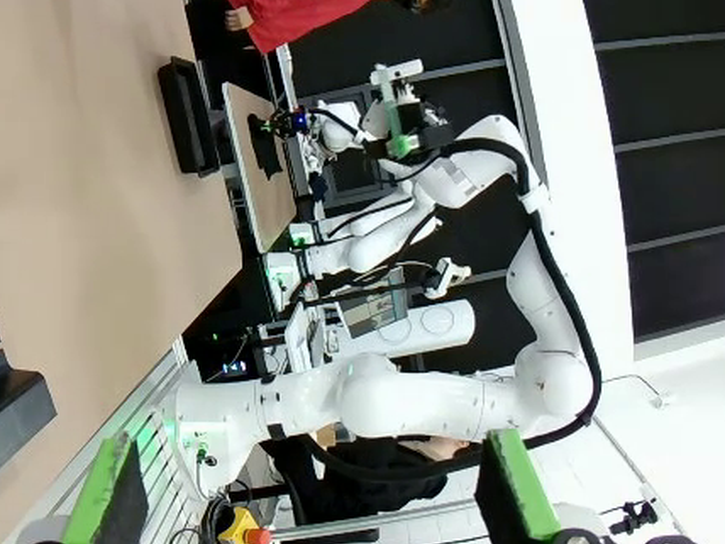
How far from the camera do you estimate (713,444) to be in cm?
366.8

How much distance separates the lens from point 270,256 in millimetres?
2145

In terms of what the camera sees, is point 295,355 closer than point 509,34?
Yes

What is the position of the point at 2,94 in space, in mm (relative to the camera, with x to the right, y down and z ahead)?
(-282, -142, 413)

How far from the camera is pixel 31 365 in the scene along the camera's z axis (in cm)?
39.6

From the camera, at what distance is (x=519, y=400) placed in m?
0.983

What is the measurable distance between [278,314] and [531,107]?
11.102 feet

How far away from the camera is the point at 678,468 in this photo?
11.693ft

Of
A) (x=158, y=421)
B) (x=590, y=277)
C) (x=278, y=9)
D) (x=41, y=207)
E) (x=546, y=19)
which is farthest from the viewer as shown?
(x=590, y=277)

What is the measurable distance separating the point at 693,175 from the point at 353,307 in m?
3.615

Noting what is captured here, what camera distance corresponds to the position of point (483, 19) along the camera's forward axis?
470.1cm

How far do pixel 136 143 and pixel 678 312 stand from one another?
5562mm

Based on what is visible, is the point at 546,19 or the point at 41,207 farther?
the point at 546,19

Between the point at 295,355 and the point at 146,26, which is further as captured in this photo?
the point at 295,355

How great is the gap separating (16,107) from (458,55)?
477.4cm

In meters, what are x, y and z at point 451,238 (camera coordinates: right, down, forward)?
(0.744, -0.282, 5.087)

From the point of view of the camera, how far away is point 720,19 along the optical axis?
4.519 m

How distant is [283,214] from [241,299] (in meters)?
0.654

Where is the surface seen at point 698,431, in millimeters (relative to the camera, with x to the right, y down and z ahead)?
(2446, 1134, 3889)

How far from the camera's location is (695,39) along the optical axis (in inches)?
179.62

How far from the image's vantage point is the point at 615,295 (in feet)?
16.330

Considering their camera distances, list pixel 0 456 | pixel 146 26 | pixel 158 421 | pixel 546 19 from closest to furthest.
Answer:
pixel 0 456 < pixel 146 26 < pixel 158 421 < pixel 546 19

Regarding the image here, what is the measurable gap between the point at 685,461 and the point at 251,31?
367.2 centimetres
